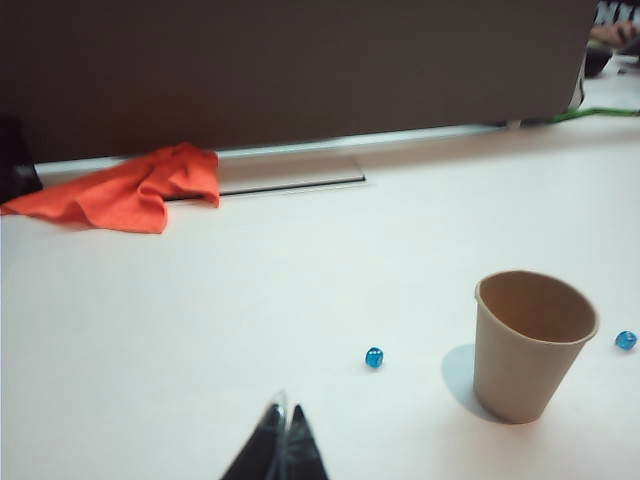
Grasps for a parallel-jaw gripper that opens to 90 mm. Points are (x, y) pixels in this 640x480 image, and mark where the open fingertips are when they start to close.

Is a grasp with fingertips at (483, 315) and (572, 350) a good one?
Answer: No

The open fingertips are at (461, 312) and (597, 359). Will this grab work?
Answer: Yes

